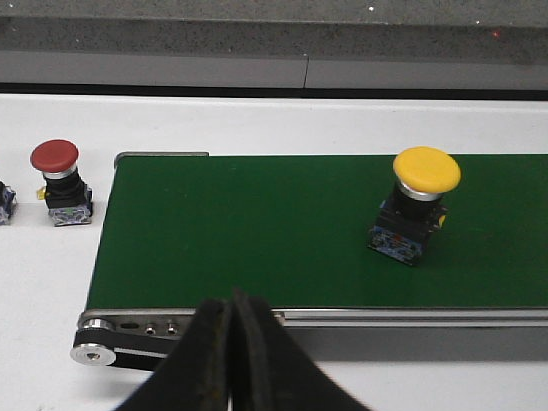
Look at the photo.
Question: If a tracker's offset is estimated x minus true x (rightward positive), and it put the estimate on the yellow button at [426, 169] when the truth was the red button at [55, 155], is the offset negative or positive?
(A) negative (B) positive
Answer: B

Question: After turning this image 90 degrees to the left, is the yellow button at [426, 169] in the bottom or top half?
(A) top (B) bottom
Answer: A

